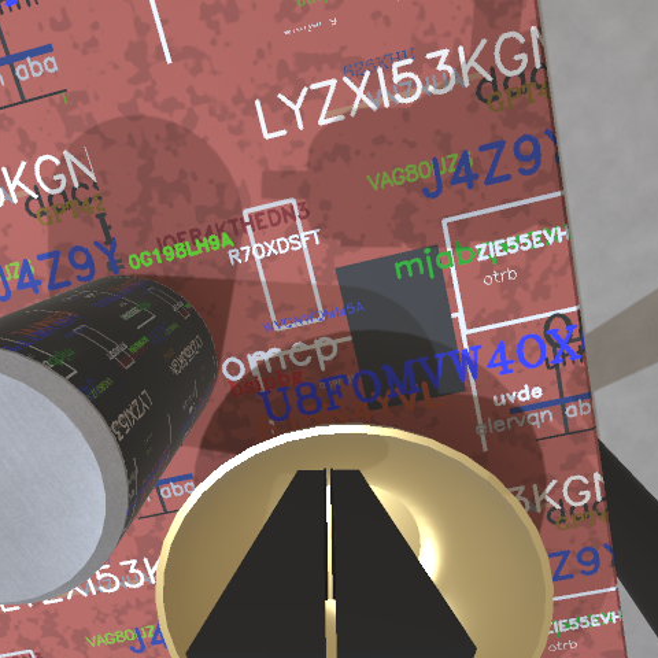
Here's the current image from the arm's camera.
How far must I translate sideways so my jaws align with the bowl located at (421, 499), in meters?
right by 0.042 meters
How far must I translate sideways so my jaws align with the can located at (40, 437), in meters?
left by 0.070 meters
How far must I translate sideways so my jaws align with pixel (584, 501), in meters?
right by 0.116 meters
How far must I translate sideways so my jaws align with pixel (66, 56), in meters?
left by 0.098 meters
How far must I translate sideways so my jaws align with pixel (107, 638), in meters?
left by 0.109 meters
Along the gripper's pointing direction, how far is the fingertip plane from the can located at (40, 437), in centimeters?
0.7 centimeters
